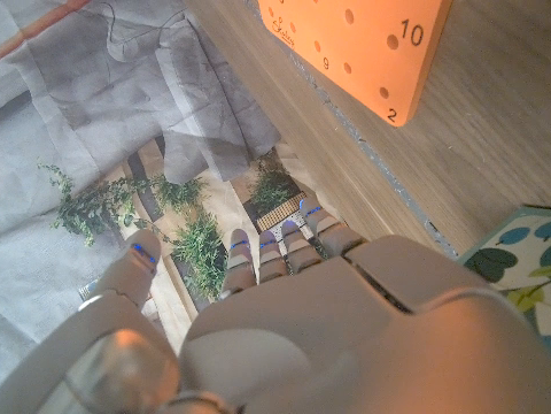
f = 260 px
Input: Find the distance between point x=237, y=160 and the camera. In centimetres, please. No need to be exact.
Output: 57cm
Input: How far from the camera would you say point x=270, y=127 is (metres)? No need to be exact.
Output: 0.60m
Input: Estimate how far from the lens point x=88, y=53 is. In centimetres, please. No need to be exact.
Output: 64cm
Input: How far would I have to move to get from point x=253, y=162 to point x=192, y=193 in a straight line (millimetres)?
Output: 146mm
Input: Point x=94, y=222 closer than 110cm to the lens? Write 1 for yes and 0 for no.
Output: 1
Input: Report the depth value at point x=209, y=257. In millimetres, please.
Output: 534mm
